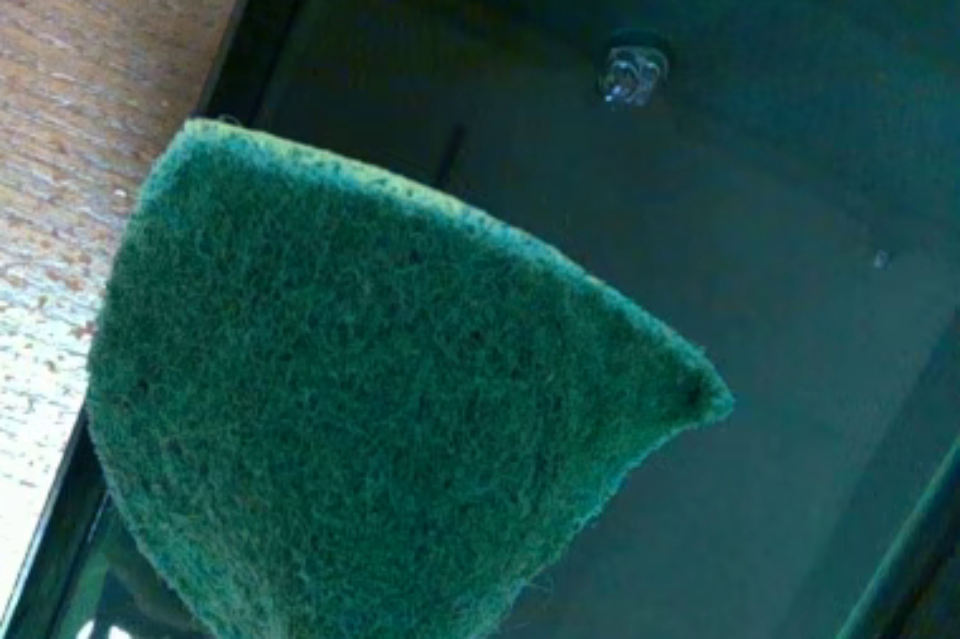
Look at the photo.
Would a ruler show the green sponge near (385, 392) as wider than 4 cm? True or false? True
What's the range from the camera to the green sponge near (385, 392)? Tell me briefly. The z-distance from the camera to the green sponge near (385, 392) is 8.3 cm.
